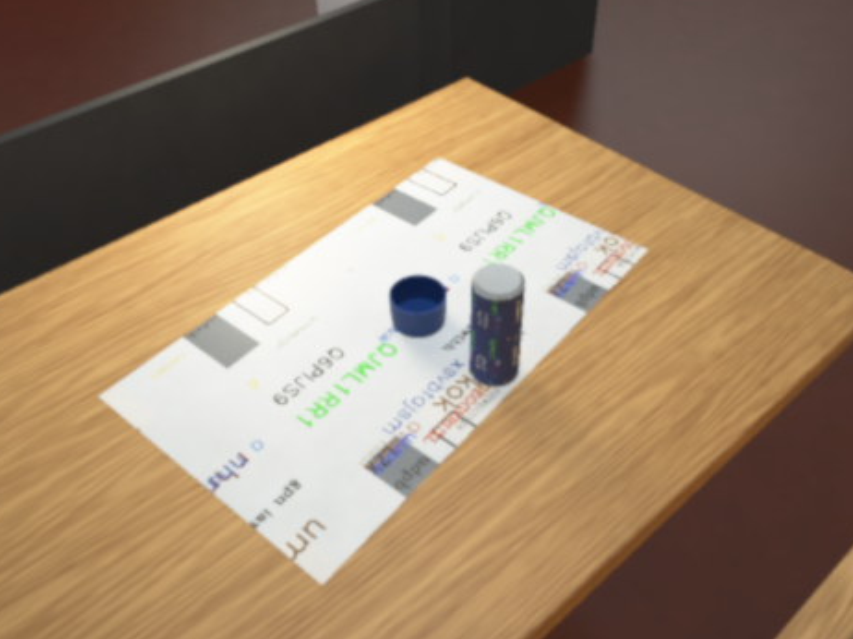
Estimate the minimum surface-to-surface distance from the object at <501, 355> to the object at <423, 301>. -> 2.2 in
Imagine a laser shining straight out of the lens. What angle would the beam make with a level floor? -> 44 deg
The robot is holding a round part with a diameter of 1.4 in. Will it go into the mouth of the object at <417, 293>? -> yes
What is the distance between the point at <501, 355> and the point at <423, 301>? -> 6.3 in
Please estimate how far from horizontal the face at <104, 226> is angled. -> 90 deg
